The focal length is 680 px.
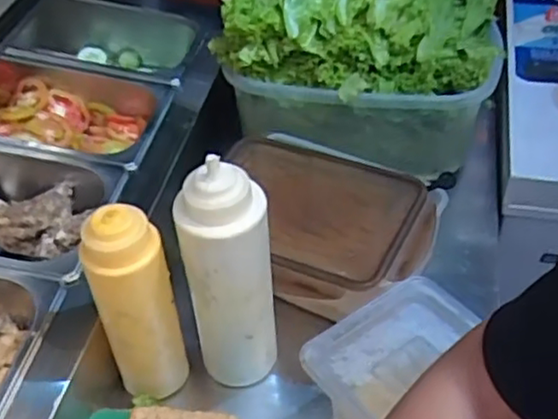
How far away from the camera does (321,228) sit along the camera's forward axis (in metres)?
0.704

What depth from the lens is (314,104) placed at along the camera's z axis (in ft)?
2.781

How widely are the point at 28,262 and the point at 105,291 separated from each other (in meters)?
0.138

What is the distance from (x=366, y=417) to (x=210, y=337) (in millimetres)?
164

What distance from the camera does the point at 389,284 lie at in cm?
65.4

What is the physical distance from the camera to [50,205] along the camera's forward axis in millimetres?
779

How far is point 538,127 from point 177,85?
47.9cm

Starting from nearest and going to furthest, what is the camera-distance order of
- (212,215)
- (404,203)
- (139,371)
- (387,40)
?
(212,215) → (139,371) → (404,203) → (387,40)

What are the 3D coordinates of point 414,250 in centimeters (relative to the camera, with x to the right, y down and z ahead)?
(13.7, 4.2, 68.0)

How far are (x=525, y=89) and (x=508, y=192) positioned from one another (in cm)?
20.5

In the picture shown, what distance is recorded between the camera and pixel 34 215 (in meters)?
0.763

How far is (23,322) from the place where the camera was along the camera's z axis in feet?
2.230

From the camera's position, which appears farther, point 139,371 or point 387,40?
point 387,40

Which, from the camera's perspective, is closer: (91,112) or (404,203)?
(404,203)

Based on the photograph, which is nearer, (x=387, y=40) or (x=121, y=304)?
(x=121, y=304)

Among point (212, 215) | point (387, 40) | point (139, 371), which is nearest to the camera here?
point (212, 215)

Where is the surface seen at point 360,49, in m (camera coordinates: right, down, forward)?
(0.098, -0.191, 0.828)

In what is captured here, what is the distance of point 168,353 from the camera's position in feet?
2.125

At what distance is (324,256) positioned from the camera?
2.230 ft

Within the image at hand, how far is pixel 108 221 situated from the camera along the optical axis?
1.802 ft

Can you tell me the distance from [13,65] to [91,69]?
0.358ft

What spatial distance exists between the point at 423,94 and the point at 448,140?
0.273 feet

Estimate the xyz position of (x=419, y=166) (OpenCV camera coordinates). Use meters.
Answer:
(0.183, -0.055, 0.882)
